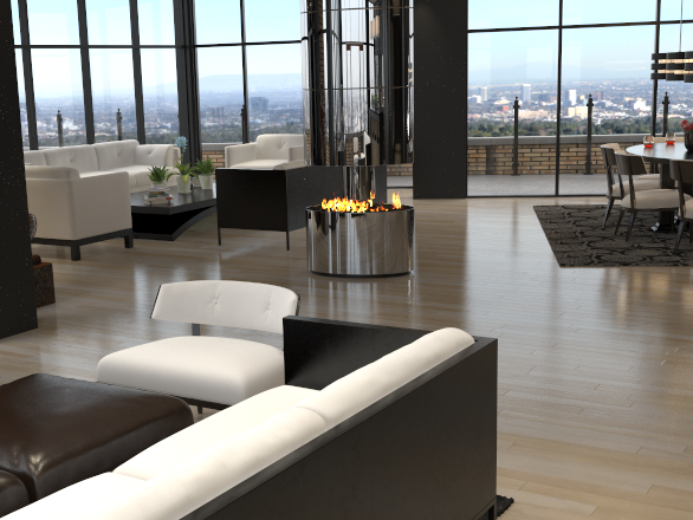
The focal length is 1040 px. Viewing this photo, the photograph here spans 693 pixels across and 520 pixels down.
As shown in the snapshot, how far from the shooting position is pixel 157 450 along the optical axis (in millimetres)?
3125

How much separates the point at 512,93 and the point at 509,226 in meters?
2.75

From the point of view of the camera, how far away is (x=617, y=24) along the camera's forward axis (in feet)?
41.5

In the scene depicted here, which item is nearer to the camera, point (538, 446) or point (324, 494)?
point (324, 494)

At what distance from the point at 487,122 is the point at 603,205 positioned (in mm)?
1864

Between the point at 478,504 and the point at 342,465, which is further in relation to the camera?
the point at 478,504

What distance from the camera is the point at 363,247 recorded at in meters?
8.27

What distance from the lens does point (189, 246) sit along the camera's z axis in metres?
10.1

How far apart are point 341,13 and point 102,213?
3.16 m

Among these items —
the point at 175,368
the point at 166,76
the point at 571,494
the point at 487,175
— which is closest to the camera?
the point at 571,494

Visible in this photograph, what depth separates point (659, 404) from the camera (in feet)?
16.8

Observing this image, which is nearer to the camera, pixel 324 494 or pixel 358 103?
pixel 324 494

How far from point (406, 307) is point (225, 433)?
408cm

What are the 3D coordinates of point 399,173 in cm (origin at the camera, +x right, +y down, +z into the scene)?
(72, -119, 1454)

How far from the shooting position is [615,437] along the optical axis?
469 cm

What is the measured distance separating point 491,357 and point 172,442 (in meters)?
1.07

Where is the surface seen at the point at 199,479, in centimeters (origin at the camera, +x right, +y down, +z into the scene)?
(-31, 46, 218)

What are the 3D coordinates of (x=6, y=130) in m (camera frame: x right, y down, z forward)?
(-2.17, -0.83, 6.54)

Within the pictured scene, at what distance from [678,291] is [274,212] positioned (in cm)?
374

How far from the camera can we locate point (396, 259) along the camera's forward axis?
8.33 m

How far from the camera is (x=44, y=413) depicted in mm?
3602

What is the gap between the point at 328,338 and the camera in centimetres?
374

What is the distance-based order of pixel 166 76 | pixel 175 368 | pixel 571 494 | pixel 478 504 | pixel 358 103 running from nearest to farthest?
pixel 478 504
pixel 571 494
pixel 175 368
pixel 358 103
pixel 166 76
